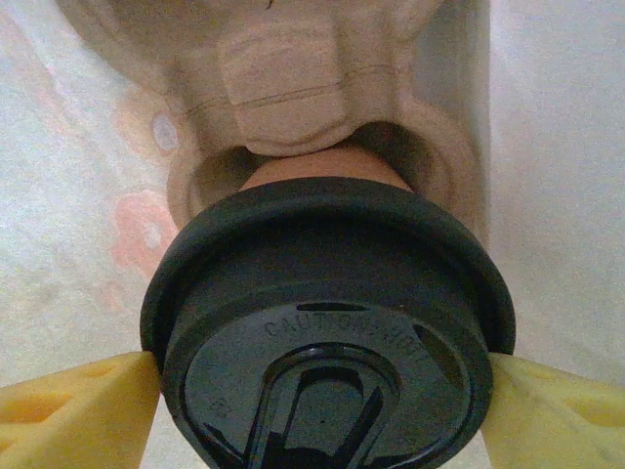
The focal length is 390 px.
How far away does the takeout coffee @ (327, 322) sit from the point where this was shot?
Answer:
2.8 inches
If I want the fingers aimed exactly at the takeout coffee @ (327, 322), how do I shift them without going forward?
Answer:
0.1 inches right; 1.0 inches up
